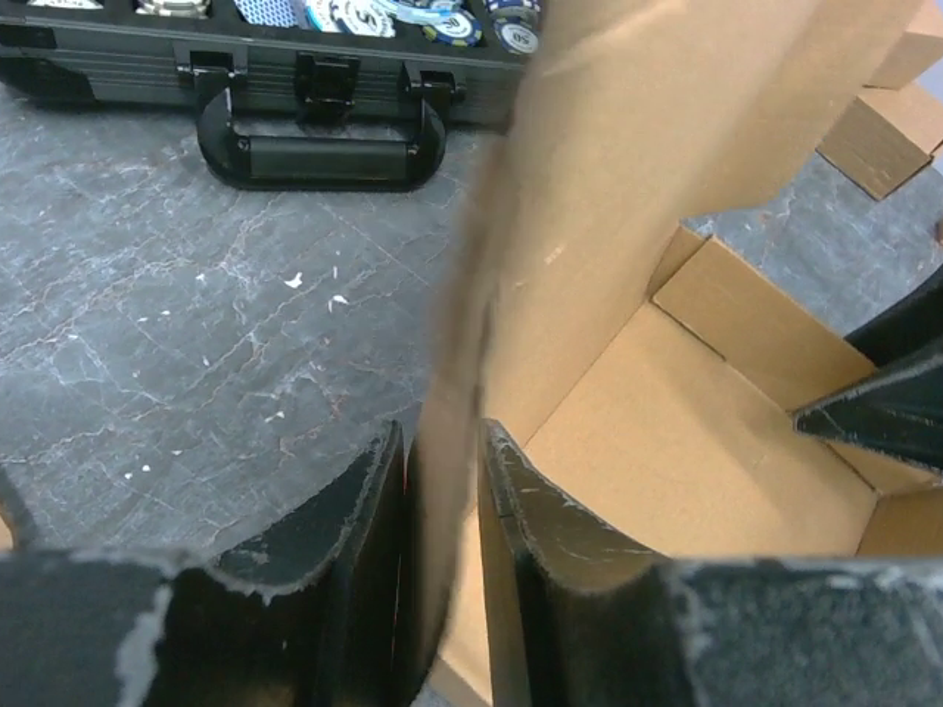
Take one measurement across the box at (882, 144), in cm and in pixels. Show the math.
Actual size ≈ 10.0 cm
Endpoints: (853, 180), (927, 92)
Apparent size = sqrt((927 - 853)^2 + (180 - 92)^2) = 115 px
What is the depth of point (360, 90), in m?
0.363
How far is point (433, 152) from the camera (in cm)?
37.3
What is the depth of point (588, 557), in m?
0.074
